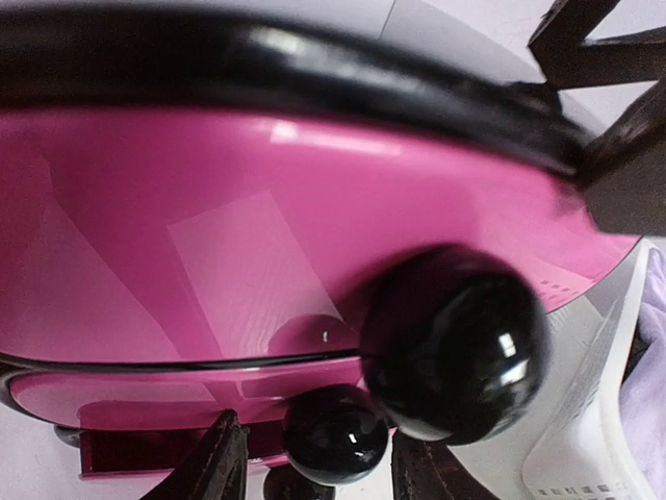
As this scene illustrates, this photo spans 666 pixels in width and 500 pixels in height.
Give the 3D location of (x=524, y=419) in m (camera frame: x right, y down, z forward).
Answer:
(0.150, 0.131, 0.216)

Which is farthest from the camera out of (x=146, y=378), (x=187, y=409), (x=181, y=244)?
(x=187, y=409)

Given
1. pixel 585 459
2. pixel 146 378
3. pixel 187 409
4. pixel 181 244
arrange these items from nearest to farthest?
pixel 181 244 < pixel 146 378 < pixel 187 409 < pixel 585 459

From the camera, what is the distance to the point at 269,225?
0.041m

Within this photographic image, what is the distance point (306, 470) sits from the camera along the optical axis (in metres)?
0.079

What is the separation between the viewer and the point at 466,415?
0.134ft

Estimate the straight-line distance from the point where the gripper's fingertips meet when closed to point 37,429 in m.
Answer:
0.153

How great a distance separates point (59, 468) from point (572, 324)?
440mm

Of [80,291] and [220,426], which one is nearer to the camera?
[80,291]

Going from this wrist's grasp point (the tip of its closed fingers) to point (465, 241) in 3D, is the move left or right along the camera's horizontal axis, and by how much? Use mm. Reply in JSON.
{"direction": "right", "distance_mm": 23}

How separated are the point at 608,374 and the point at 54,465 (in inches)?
10.82

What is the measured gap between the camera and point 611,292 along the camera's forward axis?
34.5 centimetres

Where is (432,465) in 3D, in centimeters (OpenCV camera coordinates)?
(2.3, 4.7, 6.4)

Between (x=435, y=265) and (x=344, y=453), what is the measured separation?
5.9 centimetres

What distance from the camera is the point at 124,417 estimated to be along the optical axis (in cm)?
8.0

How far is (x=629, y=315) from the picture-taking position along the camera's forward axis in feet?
0.557

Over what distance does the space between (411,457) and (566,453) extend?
14.4cm

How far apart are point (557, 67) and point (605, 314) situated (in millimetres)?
414

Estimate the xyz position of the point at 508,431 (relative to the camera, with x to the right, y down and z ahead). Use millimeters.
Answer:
(131, 133, 205)

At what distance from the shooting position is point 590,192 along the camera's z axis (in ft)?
0.146

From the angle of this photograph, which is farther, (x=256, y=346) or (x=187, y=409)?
(x=187, y=409)

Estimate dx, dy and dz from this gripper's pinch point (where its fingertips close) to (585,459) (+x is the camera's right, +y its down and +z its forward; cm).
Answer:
(13.3, 5.6, 3.0)

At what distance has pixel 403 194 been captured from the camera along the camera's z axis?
4.2 cm

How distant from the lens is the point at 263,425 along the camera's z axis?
0.349 ft

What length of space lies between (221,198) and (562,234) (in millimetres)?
64

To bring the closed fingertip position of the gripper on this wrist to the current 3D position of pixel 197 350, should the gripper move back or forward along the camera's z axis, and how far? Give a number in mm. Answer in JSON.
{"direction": "back", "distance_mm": 34}
